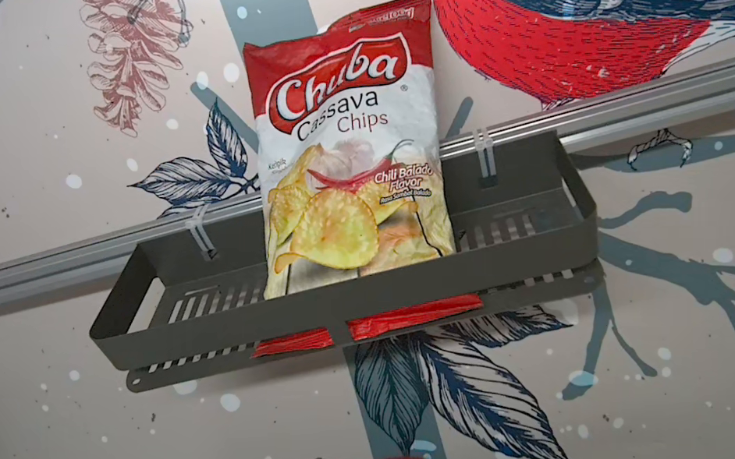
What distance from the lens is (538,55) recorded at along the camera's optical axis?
0.492 meters

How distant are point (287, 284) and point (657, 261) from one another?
0.386 meters

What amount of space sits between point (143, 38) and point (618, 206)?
0.502 metres

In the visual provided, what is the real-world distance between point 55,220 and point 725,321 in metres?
0.728

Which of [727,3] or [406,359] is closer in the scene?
[727,3]

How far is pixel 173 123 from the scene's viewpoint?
1.791 ft

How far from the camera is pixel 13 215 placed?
0.585 metres

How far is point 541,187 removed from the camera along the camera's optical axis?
18.52 inches

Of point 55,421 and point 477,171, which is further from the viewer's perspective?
point 55,421

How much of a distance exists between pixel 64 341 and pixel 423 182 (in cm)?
49.0

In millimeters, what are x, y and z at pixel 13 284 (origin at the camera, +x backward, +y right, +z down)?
(-559, -375, 53)

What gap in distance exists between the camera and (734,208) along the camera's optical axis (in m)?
0.519

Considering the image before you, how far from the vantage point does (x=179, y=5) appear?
510 millimetres

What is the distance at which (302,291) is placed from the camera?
15.20 inches

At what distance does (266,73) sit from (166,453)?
0.464 meters

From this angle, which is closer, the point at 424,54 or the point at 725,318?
the point at 424,54

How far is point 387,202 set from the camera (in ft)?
1.316

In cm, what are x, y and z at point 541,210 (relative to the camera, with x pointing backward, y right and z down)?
(-45.6, 15.2, -1.6)

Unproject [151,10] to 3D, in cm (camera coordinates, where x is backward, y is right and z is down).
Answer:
(-51.3, -21.3, -20.2)

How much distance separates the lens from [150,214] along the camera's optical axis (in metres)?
0.578

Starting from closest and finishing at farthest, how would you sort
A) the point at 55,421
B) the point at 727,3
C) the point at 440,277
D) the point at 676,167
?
the point at 440,277, the point at 727,3, the point at 676,167, the point at 55,421

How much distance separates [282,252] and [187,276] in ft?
0.543

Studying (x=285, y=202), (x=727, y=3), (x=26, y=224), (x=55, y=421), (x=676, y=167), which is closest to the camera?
(x=285, y=202)
